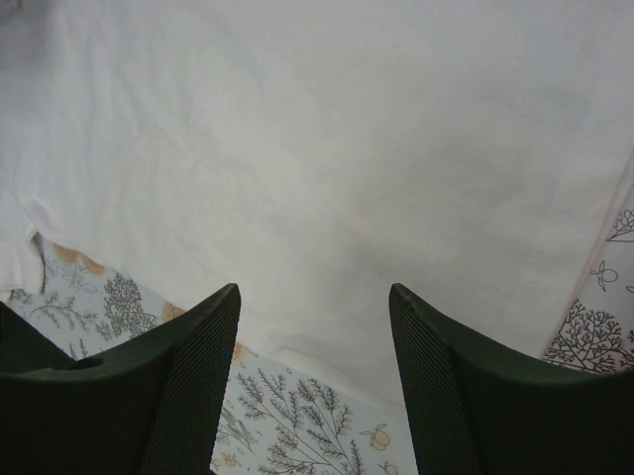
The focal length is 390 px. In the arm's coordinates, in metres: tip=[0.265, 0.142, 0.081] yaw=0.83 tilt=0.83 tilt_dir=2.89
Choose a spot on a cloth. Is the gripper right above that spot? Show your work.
Cloth: pixel (313, 153)
Going straight down, the gripper lands at: (374, 259)
Offset right in the picture ≈ -0.036 m
Offset up in the picture ≈ 0.056 m
Picture right, in the arm's axes = (cos(yaw), sin(yaw)) = (cos(0.83), sin(0.83)) = (0.675, 0.738)
Picture up, in the arm's axes = (-sin(yaw), cos(yaw)) = (-0.738, 0.675)
Move = offset right × picture right + offset up × picture up = -0.036 × (0.675, 0.738) + 0.056 × (-0.738, 0.675) = (-0.066, 0.011) m
Goal = tip + move = (0.265, 0.142) + (-0.066, 0.011) = (0.199, 0.153) m
Length of the move = √((-0.066)² + 0.011²) = 0.067 m
Lined up (within 0.02 m)? 0.067 ≥ 0.02, so no
